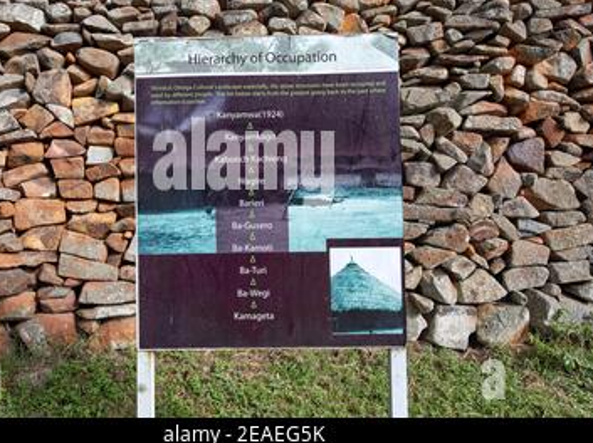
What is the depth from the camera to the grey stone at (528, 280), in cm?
329.9
